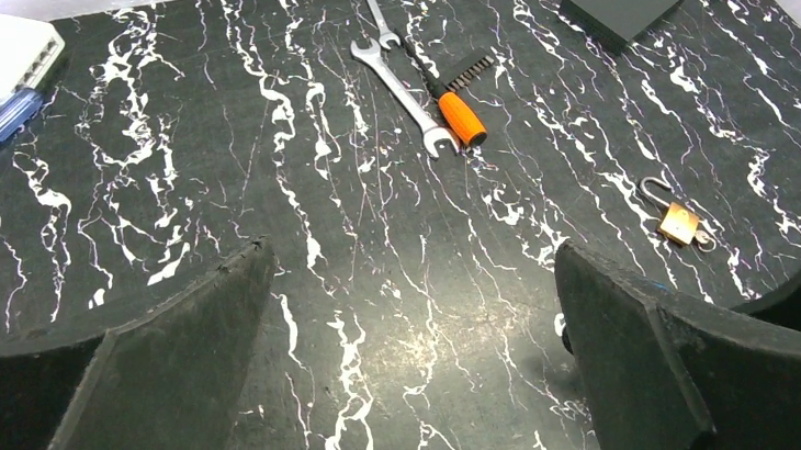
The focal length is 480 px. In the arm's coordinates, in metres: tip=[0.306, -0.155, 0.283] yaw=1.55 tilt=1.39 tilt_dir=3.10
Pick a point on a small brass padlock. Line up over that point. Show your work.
Small brass padlock: at (679, 224)
Where the gripper would land: (379, 376)
Offset right in the image ≈ 0.289 m
Offset up in the image ≈ 0.144 m
Image right, in the arm's axes = (cos(yaw), sin(yaw)) = (cos(1.55), sin(1.55)) = (0.021, 1.000)
Image up, in the arm's axes = (-sin(yaw), cos(yaw)) = (-1.000, 0.021)
Move = offset right × image right + offset up × image up = 0.289 × (0.021, 1.000) + 0.144 × (-1.000, 0.021) = (-0.138, 0.292) m
Goal = tip + move = (0.306, -0.155) + (-0.138, 0.292) = (0.168, 0.137) m
Length of the move = √((-0.138)² + 0.292²) = 0.323 m
Lined up to begin with (within 0.02 m)? 0.323 ≥ 0.02, so no
